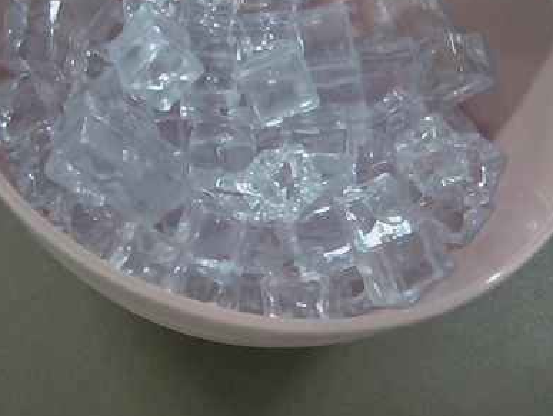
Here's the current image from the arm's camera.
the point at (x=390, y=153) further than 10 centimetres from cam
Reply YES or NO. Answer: YES
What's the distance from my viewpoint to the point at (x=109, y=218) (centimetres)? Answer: 20.0
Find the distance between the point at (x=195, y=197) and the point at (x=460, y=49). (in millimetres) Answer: 126
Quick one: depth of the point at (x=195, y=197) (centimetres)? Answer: 21.2
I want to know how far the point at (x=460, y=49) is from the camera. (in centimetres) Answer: 26.6
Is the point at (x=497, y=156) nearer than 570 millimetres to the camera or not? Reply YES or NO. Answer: YES
